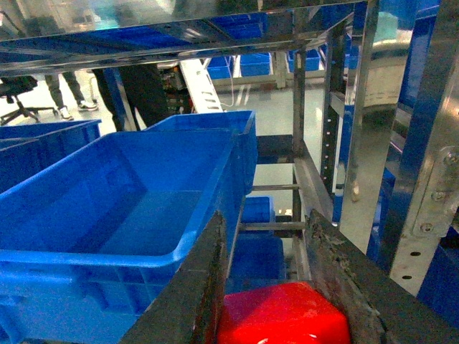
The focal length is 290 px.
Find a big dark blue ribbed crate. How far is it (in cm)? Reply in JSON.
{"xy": [107, 208], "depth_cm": 68.5}
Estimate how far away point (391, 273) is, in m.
0.411
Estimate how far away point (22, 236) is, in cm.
45.7
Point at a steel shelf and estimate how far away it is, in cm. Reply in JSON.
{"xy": [358, 143], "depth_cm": 28.0}
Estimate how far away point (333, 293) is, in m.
0.077
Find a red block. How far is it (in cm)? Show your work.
Pixel: (283, 316)
Edges: (222, 312), (341, 312)
Span in the image = 341 - 222 = 119 px
Actual span ~ 3.1 cm
Depth = focal length * actual span / span in the image = 290 * 3.1 / 119 = 7.6 cm
